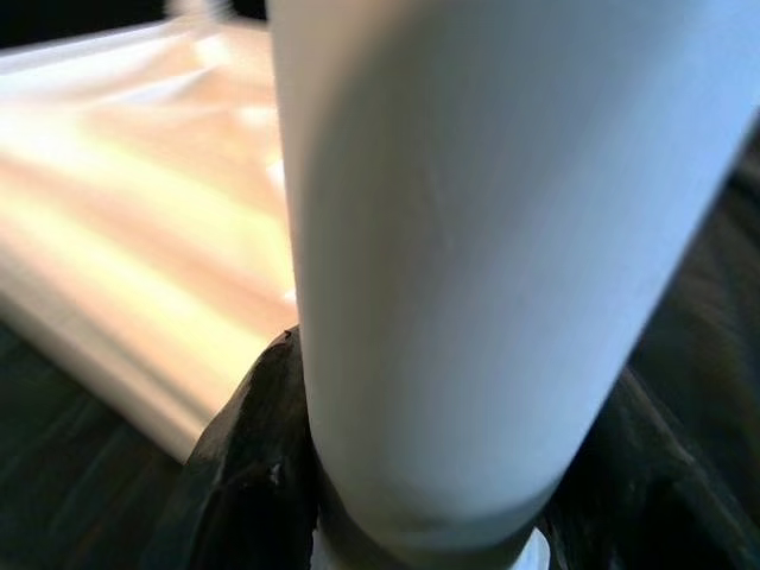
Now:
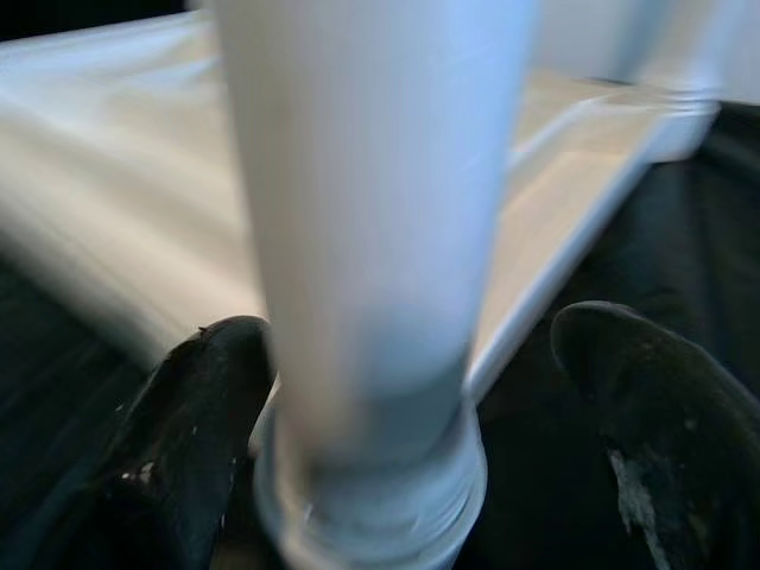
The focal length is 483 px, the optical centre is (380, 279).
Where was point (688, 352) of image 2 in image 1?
on the gripper
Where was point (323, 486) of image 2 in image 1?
out of view
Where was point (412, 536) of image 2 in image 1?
out of view
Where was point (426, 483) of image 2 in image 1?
out of view
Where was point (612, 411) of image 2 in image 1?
on the gripper
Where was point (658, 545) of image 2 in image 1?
on the gripper
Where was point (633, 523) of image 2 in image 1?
on the gripper
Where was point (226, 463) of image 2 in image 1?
on the gripper
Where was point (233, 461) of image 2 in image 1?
on the gripper
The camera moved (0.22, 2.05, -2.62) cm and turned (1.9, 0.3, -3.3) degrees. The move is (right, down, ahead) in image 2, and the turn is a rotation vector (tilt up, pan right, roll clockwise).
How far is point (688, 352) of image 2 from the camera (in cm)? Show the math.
In image 1: it moves with the camera, so can't triangulate
Estimated depth ≈ 7.2 cm
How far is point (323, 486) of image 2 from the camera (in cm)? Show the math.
In image 1: out of view, so can't triangulate
Estimated depth ≈ 8.9 cm
